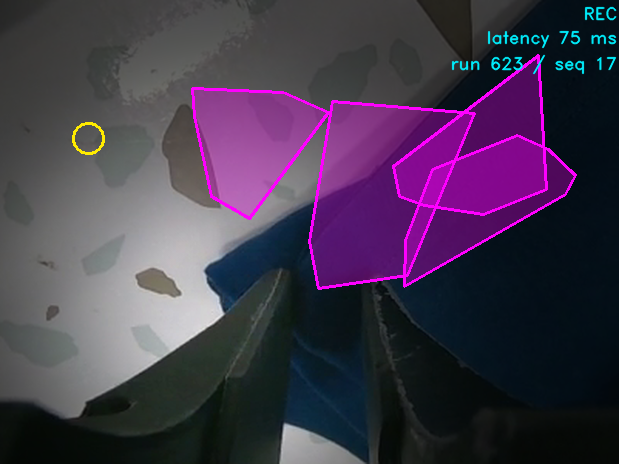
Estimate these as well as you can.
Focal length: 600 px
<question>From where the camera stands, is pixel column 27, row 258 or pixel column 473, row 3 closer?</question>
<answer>pixel column 473, row 3</answer>
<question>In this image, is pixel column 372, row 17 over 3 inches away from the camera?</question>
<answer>yes</answer>
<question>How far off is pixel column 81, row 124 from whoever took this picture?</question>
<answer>6.0 inches</answer>
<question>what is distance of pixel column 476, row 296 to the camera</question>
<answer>6.1 inches</answer>
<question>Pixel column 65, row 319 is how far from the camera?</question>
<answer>6.9 inches</answer>
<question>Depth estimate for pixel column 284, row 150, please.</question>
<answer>6.0 inches</answer>
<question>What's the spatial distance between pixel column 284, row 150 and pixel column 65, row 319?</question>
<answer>3.1 inches</answer>
